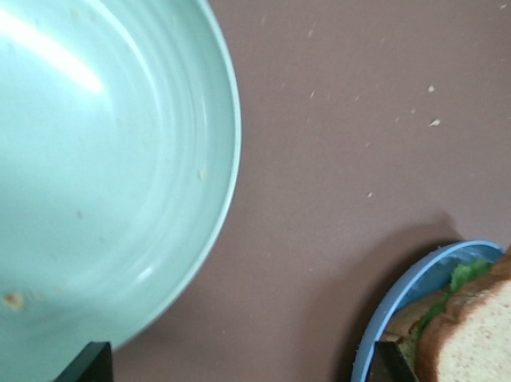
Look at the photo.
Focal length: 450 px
- left/right shift for the blue plate @ (430,275) (centimetres; use signs: + is right): +12.4
- forward reach from fingertips to the blue plate @ (430,275) (centimetres): 15.5
